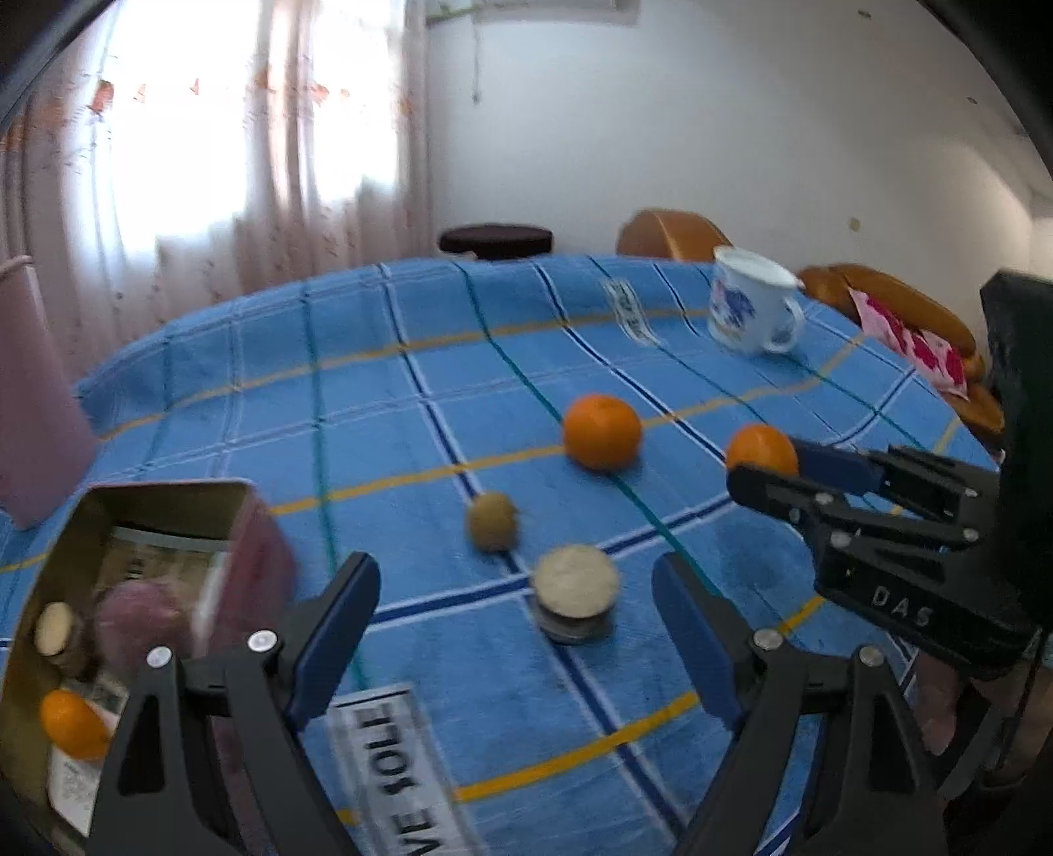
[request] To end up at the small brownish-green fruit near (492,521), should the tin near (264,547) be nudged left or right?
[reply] right
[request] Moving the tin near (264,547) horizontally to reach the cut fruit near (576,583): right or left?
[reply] right
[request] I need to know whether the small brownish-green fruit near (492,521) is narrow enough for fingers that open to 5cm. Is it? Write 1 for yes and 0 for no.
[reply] 1
